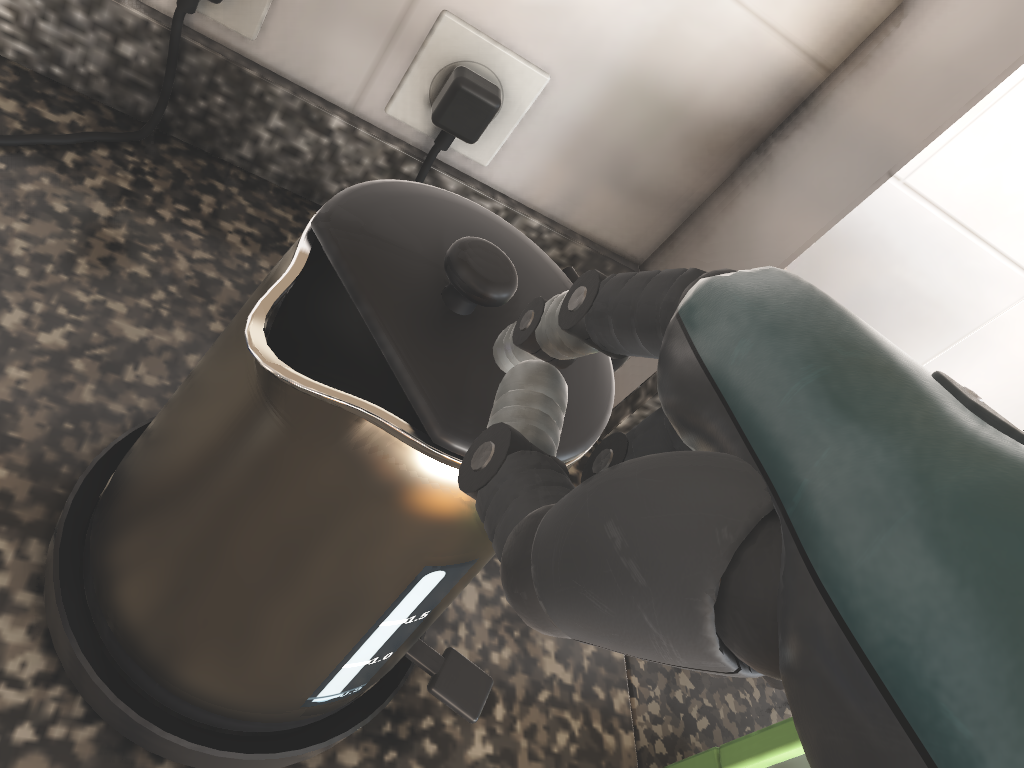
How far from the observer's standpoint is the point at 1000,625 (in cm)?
6.8

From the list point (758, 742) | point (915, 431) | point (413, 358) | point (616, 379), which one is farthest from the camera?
point (616, 379)

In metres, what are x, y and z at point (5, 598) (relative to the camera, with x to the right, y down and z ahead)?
(-0.212, 0.090, 0.336)

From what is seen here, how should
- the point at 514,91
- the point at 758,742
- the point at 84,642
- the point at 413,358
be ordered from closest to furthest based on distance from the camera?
the point at 413,358 → the point at 84,642 → the point at 758,742 → the point at 514,91

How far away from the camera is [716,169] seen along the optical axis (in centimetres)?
59.8

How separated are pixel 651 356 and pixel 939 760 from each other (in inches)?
4.08

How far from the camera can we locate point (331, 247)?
0.802ft

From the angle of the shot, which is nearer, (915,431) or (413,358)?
(915,431)

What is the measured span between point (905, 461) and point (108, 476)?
369mm

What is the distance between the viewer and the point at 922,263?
51.4cm

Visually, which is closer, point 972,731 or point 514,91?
point 972,731

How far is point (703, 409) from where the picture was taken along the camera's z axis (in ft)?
0.385

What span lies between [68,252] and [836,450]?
46.7 cm

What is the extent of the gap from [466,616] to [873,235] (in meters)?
0.338

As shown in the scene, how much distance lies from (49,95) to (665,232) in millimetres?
441

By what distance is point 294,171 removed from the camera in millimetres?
575

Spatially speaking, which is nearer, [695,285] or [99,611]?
[695,285]

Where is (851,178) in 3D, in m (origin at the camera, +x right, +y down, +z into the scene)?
(0.207, -0.126, 0.491)

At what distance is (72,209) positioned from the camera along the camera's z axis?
1.542ft

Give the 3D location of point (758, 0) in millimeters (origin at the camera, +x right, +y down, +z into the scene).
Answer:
(155, -241, 504)

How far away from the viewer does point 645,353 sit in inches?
6.40

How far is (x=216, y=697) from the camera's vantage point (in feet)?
1.036
